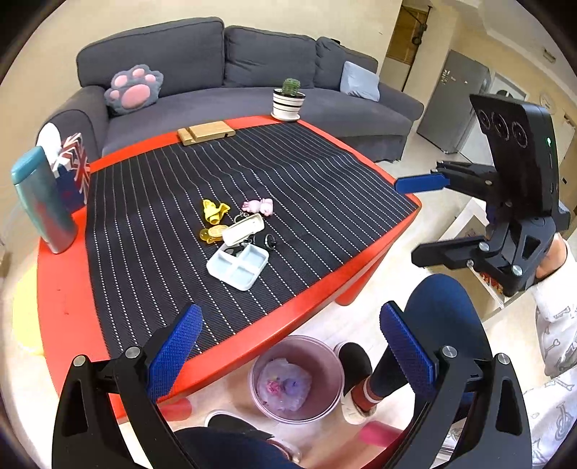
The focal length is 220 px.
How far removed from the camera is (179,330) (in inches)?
3.34

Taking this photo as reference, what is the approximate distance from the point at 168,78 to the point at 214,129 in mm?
733

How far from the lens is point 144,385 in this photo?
0.054 meters

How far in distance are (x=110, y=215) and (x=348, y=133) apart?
116.8 cm

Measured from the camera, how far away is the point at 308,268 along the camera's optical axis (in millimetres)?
273

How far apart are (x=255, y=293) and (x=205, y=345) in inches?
3.15

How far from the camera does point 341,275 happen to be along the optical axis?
10.86 inches

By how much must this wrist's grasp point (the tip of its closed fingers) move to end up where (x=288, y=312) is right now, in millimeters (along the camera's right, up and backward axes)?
(-2, -38, -102)

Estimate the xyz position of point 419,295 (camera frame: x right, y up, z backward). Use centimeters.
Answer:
(22.8, -9.0, -33.9)

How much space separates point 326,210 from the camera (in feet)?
1.160

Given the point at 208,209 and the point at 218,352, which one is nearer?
the point at 218,352

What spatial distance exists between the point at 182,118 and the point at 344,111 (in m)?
0.812

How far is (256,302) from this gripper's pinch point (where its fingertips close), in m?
0.112

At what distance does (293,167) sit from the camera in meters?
0.411

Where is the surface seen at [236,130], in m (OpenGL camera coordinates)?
(-0.138, 0.292, -0.502)

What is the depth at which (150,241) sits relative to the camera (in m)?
0.251

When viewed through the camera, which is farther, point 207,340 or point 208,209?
point 208,209

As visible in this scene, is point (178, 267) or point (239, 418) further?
point (239, 418)

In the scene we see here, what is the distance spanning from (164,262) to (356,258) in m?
0.252

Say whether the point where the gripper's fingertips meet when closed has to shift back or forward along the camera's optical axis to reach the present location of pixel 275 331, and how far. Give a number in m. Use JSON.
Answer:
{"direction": "forward", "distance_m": 0.085}

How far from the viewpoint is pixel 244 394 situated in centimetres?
52.7

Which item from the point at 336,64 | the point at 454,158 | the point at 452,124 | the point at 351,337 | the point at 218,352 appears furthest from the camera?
the point at 454,158

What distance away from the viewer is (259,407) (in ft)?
1.164

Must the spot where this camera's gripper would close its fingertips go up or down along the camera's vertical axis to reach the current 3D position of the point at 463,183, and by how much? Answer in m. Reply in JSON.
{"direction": "up", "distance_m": 0.094}

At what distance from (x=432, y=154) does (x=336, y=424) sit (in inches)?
120.18

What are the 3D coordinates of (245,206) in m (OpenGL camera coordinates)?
(-0.065, 0.055, -0.312)

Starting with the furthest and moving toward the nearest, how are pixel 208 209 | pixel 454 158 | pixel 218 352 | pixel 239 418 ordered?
pixel 454 158, pixel 239 418, pixel 208 209, pixel 218 352
